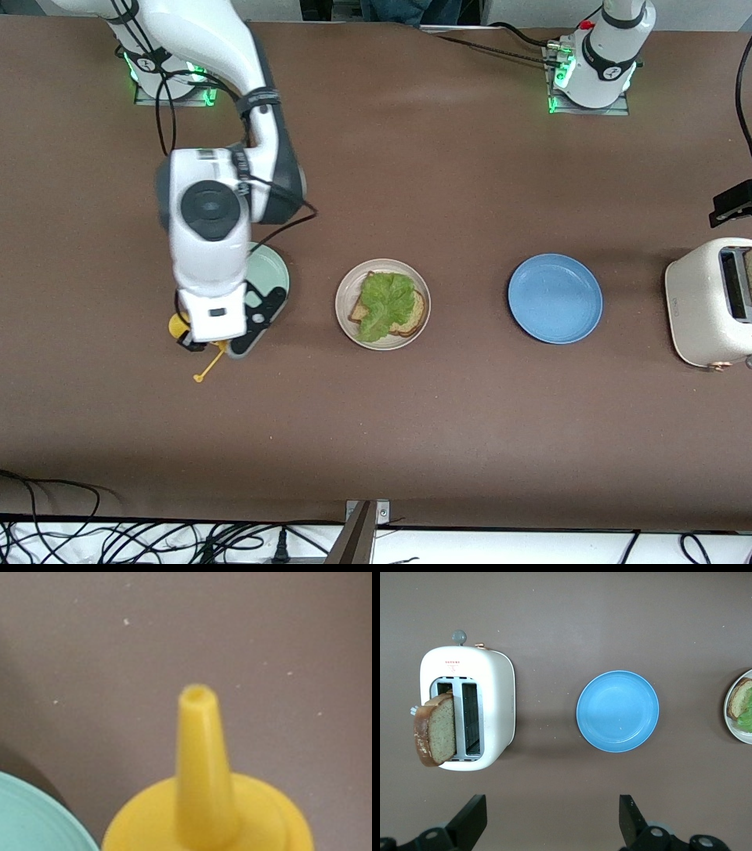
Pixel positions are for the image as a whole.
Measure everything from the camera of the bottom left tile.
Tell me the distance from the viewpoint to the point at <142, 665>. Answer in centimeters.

33.4

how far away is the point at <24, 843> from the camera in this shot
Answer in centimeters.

33.5

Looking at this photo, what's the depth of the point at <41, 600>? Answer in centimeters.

31.6

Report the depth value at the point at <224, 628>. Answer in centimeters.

34.0

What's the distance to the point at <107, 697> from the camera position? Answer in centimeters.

33.4

